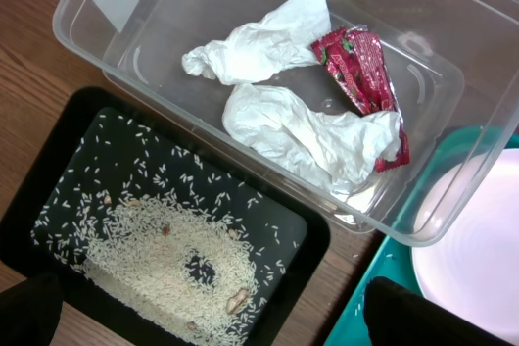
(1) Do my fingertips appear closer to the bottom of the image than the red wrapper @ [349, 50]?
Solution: yes
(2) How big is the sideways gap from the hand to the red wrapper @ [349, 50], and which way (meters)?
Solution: 0.119 m right
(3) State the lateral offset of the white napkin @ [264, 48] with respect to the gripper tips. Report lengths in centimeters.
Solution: 4.6 cm right
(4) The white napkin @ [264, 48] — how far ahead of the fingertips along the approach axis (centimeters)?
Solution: 24.1 cm
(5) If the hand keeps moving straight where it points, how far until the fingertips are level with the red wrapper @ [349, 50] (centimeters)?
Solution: 23.1 cm
